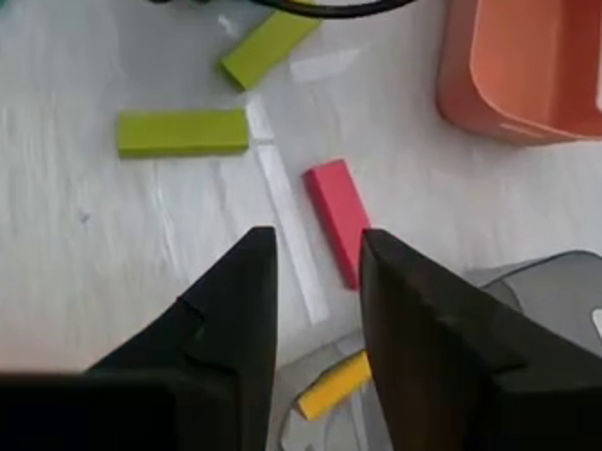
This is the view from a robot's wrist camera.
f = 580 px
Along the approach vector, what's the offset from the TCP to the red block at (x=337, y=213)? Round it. 22 cm
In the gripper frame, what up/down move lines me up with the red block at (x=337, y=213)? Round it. down: 10 cm
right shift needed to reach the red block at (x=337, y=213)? yes
